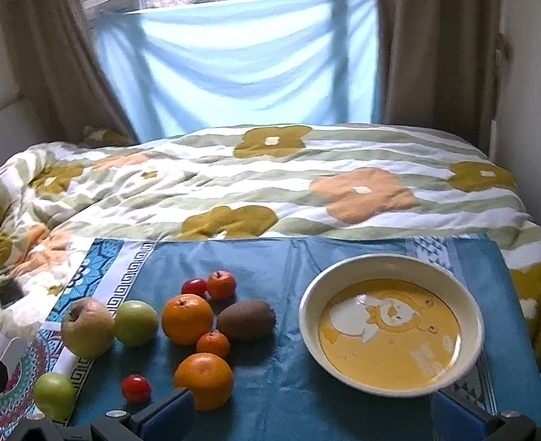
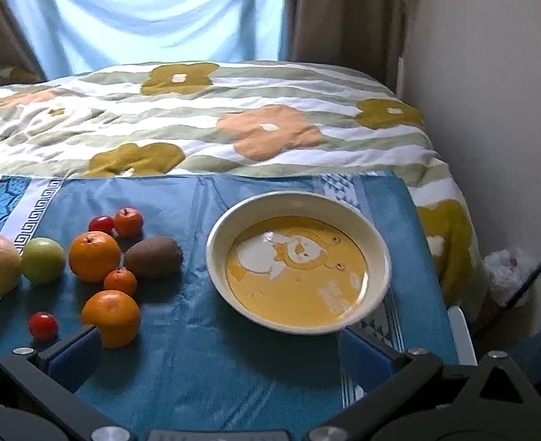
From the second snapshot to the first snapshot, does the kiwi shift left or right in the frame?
right
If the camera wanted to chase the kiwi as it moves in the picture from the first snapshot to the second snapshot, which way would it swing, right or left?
left
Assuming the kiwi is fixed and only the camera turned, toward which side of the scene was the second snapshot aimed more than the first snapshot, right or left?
right
